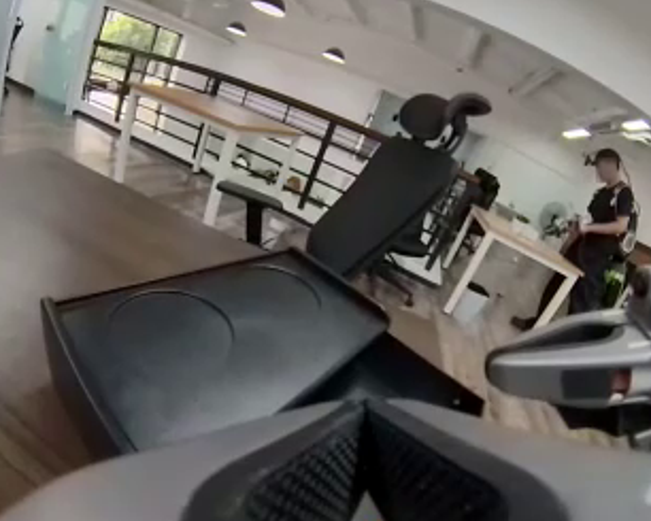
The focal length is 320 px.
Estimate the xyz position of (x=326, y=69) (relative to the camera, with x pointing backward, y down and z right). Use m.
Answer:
(-3.880, -2.560, -0.017)

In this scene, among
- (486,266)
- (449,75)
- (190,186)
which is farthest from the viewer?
(449,75)

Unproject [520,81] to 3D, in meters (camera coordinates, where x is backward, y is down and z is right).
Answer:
(-3.311, -2.287, 2.456)

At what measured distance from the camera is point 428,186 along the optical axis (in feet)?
2.085

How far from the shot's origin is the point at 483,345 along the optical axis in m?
1.989

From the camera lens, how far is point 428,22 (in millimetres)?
3059

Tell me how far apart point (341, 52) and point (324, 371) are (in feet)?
14.945

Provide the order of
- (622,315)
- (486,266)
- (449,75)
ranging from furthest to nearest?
(449,75) → (486,266) → (622,315)

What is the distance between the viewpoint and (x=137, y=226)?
0.413 meters

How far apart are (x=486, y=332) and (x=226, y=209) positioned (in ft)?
7.063

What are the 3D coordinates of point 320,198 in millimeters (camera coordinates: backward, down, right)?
(-3002, -587, -54)

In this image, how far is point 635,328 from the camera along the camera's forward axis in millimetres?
145

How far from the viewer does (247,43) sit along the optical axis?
396.0cm

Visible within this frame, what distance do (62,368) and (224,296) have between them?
12.6 centimetres

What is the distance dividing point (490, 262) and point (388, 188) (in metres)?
2.833

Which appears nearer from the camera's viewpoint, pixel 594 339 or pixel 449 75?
pixel 594 339

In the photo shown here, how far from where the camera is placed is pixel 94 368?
0.502 feet

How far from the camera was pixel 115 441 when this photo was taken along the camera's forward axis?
4.65 inches

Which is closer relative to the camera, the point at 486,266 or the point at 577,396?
the point at 577,396

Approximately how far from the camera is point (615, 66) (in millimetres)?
1631

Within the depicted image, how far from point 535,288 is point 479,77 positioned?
278.6 centimetres

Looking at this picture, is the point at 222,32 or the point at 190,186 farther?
the point at 222,32

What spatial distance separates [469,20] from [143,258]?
8.736 ft
